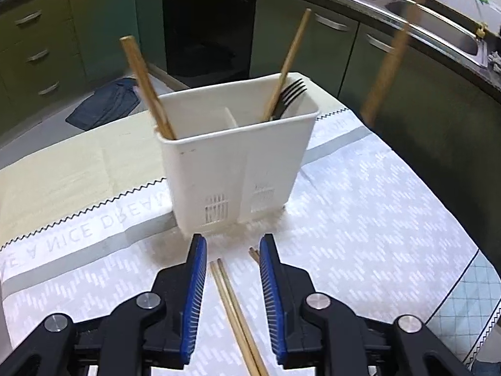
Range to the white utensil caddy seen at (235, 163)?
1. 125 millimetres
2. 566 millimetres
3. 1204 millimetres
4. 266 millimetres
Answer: 4. 266 millimetres
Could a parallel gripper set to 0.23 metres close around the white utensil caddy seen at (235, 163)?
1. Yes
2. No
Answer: 1. Yes
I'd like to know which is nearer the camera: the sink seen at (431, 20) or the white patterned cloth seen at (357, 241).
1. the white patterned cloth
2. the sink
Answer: 1. the white patterned cloth
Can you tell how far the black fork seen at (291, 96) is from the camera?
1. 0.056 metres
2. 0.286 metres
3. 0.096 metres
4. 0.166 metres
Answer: 2. 0.286 metres
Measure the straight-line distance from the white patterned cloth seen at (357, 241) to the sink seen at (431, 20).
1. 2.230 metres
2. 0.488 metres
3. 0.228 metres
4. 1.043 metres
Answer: 4. 1.043 metres
